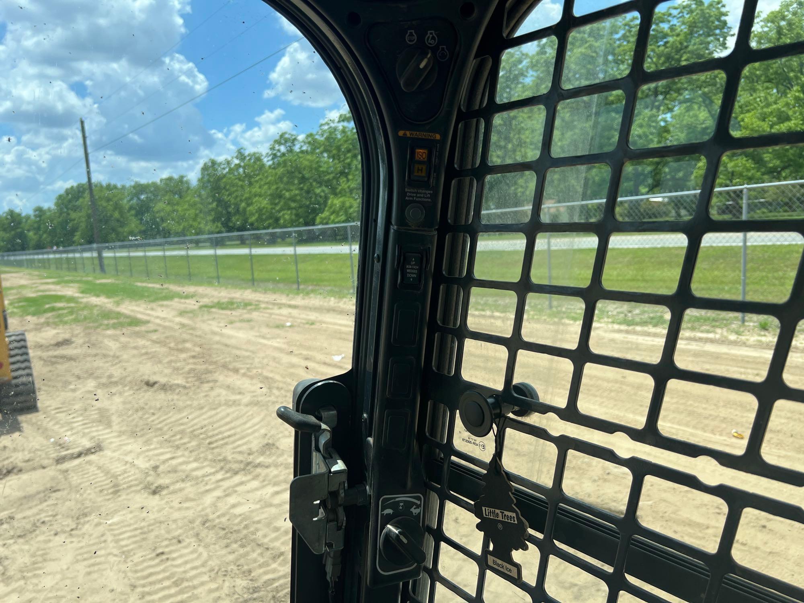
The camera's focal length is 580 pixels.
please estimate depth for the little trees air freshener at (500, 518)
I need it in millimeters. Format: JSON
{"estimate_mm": 521}

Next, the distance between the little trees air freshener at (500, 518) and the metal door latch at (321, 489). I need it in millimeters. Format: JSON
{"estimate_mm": 182}

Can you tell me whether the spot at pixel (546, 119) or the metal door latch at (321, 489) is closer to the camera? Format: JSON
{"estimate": "spot at pixel (546, 119)"}

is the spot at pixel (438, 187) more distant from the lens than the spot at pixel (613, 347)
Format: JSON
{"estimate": true}

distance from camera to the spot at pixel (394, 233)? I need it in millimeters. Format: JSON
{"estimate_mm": 552}

